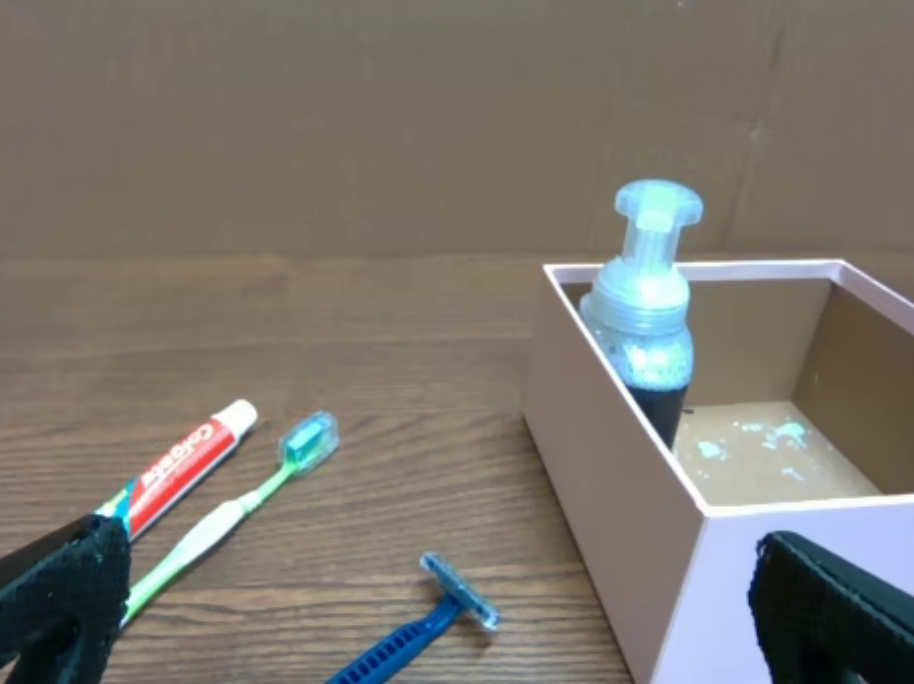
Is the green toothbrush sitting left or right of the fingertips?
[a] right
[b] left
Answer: b
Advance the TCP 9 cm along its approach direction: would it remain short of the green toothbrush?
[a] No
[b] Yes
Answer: b
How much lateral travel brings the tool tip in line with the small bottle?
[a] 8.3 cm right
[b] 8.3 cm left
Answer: a
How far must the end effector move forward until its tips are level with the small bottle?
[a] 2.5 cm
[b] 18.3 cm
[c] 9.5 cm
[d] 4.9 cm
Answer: b
